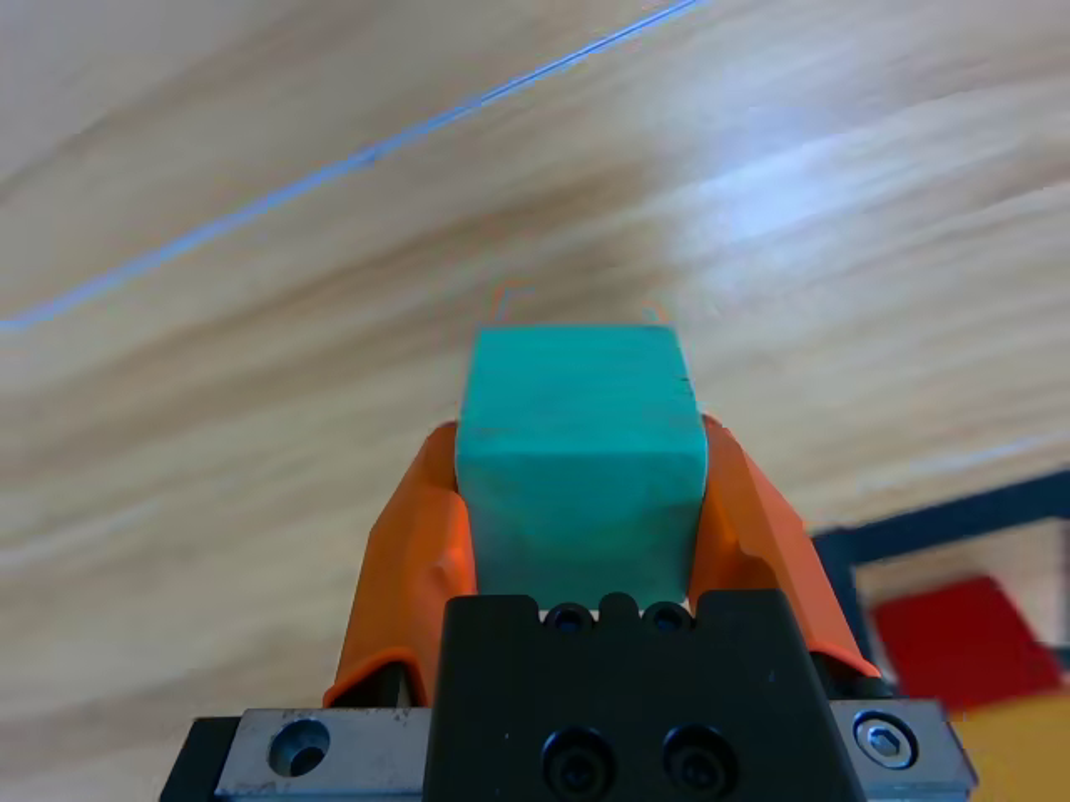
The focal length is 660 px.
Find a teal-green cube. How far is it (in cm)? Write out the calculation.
Location: (580, 435)
Endpoints: (457, 466), (706, 466)
Apparent span = 706 − 457 = 249 px
Real span ≈ 4.1 cm
Distance = focal length × real span ÷ apparent span = 660 × 4.1 ÷ 249 = 10.9 cm
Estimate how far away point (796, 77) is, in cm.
13.8
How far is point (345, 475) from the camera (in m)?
0.203
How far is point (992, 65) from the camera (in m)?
0.135
